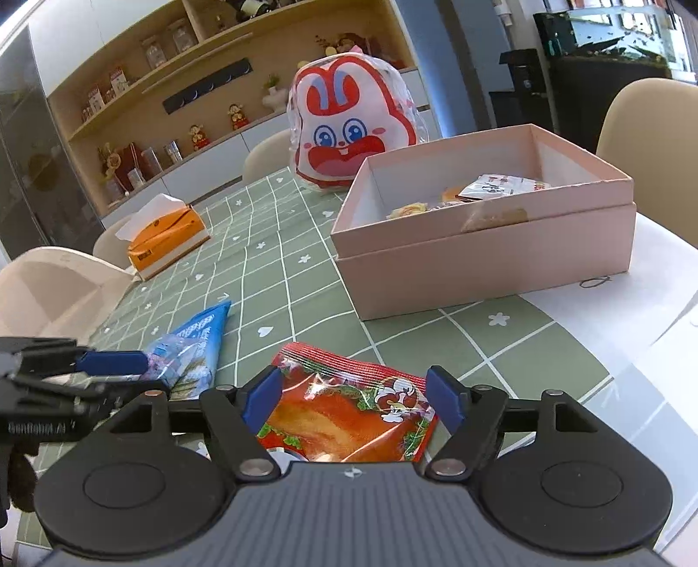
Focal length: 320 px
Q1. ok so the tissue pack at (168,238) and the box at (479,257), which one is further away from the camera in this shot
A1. tissue pack

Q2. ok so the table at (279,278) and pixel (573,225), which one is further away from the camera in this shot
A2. table at (279,278)

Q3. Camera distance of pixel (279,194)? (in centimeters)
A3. 62

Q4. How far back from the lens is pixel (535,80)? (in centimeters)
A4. 156

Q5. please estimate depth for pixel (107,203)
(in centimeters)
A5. 130

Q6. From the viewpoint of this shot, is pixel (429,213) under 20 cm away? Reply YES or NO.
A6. YES.

